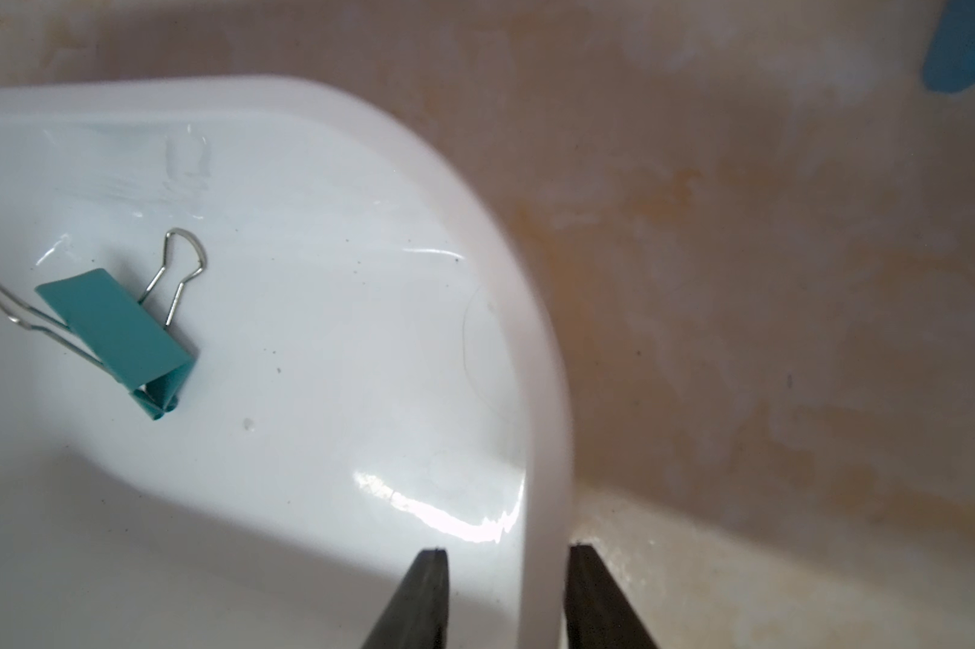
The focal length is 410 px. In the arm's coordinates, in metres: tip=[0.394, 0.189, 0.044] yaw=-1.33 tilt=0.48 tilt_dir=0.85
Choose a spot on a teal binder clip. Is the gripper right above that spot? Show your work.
Teal binder clip: pixel (136, 353)
Where the gripper would land: (529, 515)
Error right in the picture ≈ -0.144 m
Error up in the picture ≈ 0.045 m
Picture right, in the arm's axes = (cos(yaw), sin(yaw)) = (cos(-1.33), sin(-1.33)) = (0.238, -0.971)
Picture up, in the arm's axes = (-sin(yaw), cos(yaw)) = (0.971, 0.238)
Move = error right × picture right + error up × picture up = -0.144 × (0.238, -0.971) + 0.045 × (0.971, 0.238) = (0.009, 0.151) m
Goal = tip + move = (0.394, 0.189) + (0.009, 0.151) = (0.403, 0.340) m
Length of the move = √(0.009² + 0.151²) = 0.151 m
Lined up (within 0.02 m)? 0.151 ≥ 0.02, so no
